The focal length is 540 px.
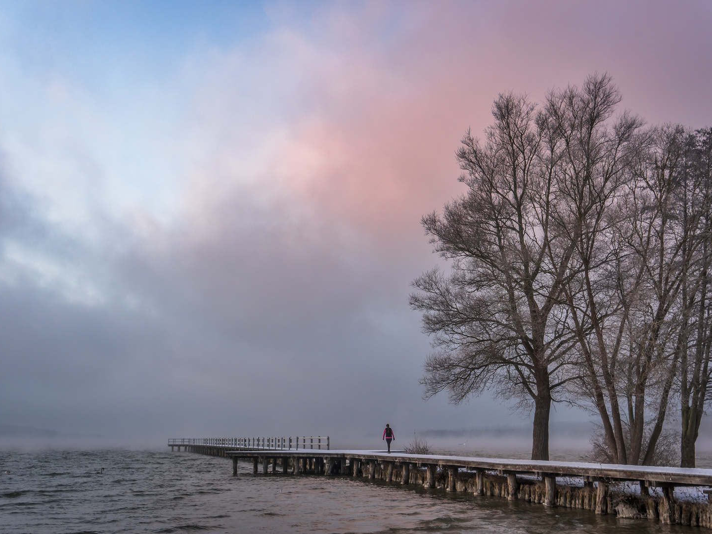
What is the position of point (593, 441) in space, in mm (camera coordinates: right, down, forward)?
(11428, 8420, 25992)

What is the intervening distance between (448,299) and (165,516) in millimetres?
12586

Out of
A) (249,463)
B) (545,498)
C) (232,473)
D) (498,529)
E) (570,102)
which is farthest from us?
(249,463)

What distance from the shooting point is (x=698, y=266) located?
18.2 meters

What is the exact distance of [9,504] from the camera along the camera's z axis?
2384cm

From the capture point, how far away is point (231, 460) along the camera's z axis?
58753mm

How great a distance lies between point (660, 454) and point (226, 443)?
5204cm

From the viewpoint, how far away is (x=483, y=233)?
2164 centimetres

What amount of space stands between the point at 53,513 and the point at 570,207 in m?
22.1

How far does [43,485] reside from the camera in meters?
32.9

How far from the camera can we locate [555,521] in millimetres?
14202

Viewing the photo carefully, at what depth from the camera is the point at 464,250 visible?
2173cm

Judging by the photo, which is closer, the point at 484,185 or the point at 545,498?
the point at 545,498

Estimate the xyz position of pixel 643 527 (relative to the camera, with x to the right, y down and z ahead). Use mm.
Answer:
(6847, 6207, 12840)

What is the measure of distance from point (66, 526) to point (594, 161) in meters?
21.1

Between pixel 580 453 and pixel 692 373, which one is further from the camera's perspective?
pixel 580 453

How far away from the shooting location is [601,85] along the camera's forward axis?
19.4m

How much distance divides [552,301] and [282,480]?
1939 cm

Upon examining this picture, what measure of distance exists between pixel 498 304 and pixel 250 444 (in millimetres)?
42504

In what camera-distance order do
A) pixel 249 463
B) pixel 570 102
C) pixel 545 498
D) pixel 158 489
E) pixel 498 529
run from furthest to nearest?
pixel 249 463
pixel 158 489
pixel 570 102
pixel 545 498
pixel 498 529

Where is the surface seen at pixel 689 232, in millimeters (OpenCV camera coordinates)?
(11846, -1236, 19060)

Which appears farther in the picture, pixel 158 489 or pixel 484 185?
pixel 158 489

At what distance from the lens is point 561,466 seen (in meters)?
16.0
